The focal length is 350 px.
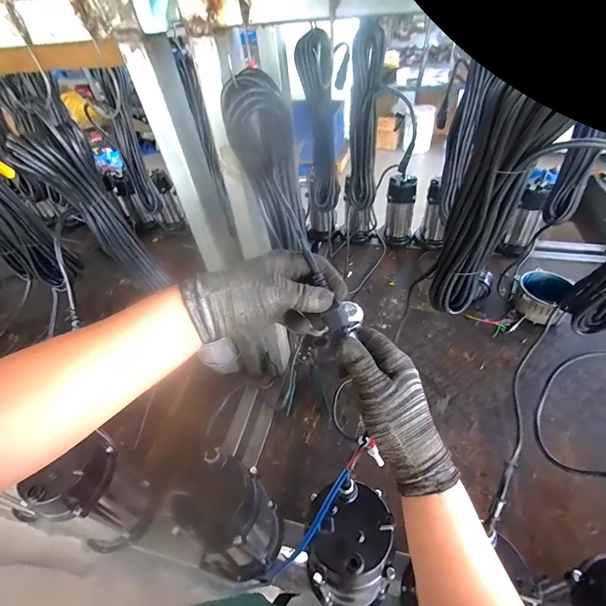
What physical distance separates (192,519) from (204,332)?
305mm

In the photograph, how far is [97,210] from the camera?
1.762 ft

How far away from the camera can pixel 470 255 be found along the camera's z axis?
0.478m

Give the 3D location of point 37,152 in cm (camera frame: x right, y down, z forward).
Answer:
(-35.4, -20.1, 46.8)

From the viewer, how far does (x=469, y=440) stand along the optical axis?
30.16 inches

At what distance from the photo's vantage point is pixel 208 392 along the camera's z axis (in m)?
0.873

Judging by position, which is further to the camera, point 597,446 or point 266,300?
point 597,446

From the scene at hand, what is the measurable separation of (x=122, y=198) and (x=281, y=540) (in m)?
1.285

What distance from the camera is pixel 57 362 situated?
0.989ft

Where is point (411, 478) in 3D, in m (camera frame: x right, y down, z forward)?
(0.098, 0.159, 0.319)

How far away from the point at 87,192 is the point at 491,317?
0.979 m

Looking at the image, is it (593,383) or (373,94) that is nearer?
(373,94)

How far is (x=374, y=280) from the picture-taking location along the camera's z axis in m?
1.142

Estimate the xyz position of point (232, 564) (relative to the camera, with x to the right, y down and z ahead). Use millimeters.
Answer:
(-129, 479, 644)

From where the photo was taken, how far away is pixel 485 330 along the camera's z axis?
953mm

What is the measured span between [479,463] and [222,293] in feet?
2.240

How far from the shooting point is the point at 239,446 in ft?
2.599

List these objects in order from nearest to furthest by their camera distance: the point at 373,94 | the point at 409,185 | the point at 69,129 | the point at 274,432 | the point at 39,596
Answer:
the point at 69,129
the point at 373,94
the point at 274,432
the point at 409,185
the point at 39,596

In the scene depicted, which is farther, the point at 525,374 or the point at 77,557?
the point at 77,557

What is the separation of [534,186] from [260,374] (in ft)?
3.125

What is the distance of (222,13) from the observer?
0.388 meters

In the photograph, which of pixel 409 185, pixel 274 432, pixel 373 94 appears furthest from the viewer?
pixel 409 185

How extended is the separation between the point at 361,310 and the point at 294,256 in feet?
2.227
